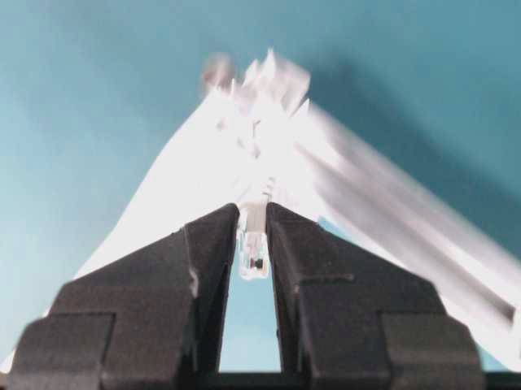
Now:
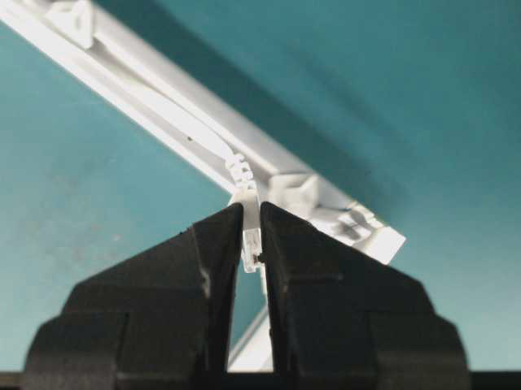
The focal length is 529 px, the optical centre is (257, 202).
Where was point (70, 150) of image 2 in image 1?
out of view
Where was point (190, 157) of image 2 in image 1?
out of view
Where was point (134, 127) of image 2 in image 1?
out of view
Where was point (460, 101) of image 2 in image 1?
out of view
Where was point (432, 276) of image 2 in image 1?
out of view
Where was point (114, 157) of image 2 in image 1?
out of view
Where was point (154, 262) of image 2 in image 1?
on the gripper
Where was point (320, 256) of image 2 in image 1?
on the gripper
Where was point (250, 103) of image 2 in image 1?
out of view
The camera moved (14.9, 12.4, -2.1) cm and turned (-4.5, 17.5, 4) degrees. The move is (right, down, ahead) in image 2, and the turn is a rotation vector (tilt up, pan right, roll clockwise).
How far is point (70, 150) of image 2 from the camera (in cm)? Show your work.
In image 1: out of view, so can't triangulate
Depth by eye ≈ 26.0 cm
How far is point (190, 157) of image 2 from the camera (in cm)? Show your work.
In image 1: out of view, so can't triangulate
Depth by eye ≈ 23.8 cm
